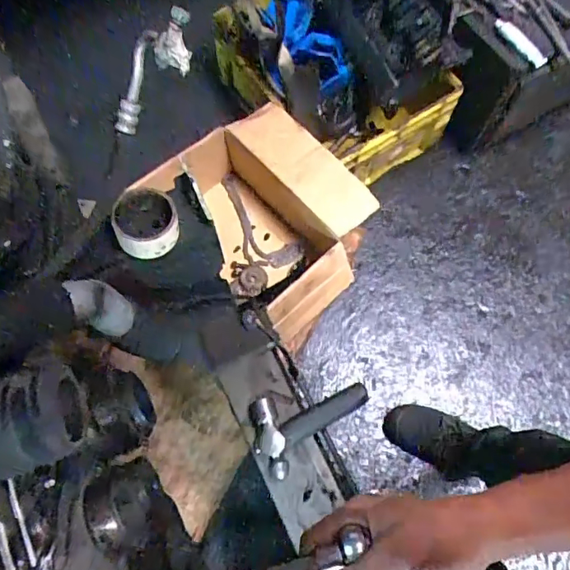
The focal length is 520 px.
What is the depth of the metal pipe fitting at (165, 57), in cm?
56.4
